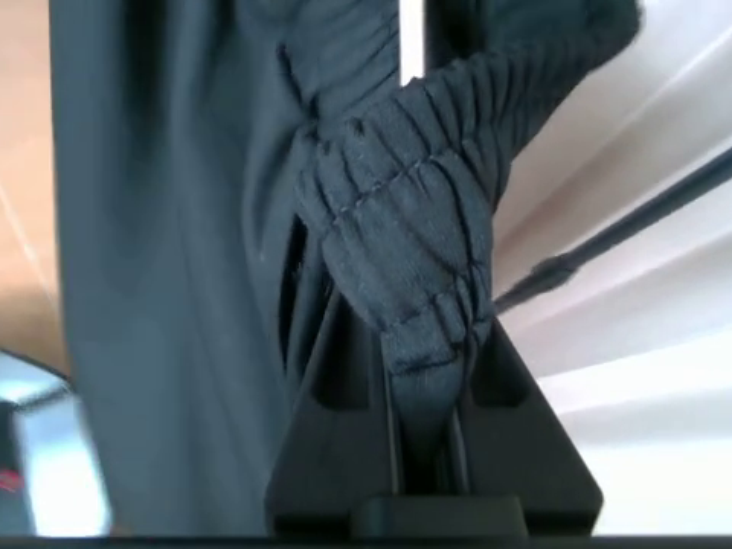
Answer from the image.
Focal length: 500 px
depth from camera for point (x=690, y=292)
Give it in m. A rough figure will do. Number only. 0.73
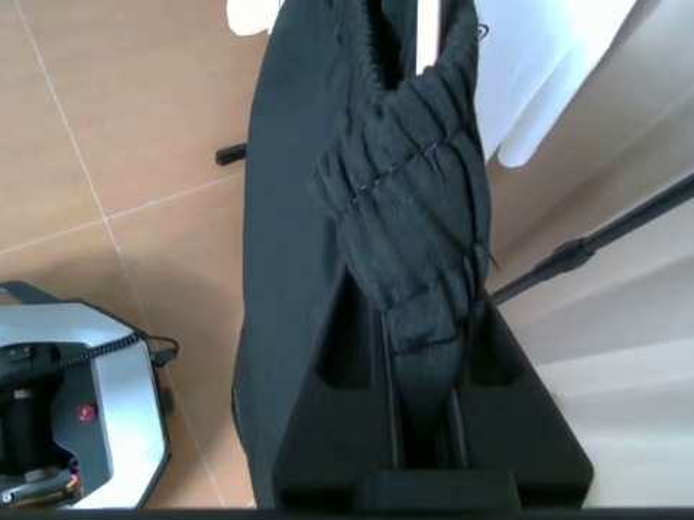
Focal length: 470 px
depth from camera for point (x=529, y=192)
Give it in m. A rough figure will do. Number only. 0.99
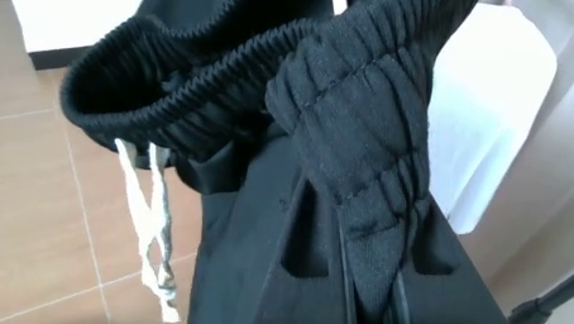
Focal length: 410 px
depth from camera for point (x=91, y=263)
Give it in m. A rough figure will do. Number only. 1.30
